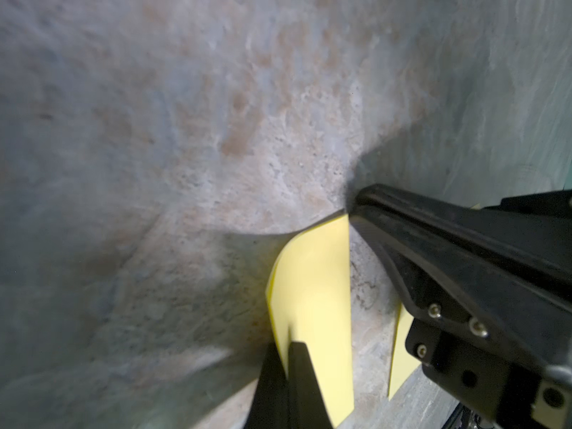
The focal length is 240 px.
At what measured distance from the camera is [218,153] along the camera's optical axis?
2.67 inches

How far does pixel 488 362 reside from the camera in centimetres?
10.0

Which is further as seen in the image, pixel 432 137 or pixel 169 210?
pixel 432 137

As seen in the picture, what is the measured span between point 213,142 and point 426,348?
135 mm

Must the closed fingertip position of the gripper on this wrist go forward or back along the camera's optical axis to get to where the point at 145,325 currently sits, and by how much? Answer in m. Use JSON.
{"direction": "back", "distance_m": 0.029}

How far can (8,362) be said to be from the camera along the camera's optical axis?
51 millimetres

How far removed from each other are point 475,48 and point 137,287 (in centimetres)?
20.1

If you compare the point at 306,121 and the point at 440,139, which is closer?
the point at 306,121

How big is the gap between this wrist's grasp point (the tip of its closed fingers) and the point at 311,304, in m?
0.02

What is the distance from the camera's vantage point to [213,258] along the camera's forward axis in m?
0.07

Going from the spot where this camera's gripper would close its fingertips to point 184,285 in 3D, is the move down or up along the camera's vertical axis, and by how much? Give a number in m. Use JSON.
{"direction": "up", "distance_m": 0.033}

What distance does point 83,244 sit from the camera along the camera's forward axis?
0.05m

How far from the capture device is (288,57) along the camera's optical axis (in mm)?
74

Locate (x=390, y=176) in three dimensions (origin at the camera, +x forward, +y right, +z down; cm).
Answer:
(11.9, 5.1, -1.8)

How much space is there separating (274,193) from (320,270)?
0.128ft

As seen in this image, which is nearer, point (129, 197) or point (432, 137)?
point (129, 197)

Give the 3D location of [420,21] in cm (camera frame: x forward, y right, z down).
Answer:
(10.7, 6.0, -8.0)

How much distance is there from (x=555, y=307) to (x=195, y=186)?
4.28 inches

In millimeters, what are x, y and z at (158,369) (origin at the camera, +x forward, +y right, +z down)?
(70, -38, 43)

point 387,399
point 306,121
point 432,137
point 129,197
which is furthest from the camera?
point 387,399

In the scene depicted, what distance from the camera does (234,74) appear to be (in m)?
0.07

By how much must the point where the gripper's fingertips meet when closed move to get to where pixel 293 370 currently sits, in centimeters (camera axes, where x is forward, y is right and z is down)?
(-1.9, 0.2, -0.6)

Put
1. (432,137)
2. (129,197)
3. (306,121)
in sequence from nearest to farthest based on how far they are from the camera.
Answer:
(129,197) → (306,121) → (432,137)

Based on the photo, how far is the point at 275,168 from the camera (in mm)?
79

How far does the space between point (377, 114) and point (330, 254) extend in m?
0.06

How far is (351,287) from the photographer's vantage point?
0.389 feet

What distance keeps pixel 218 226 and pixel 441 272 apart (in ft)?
0.25
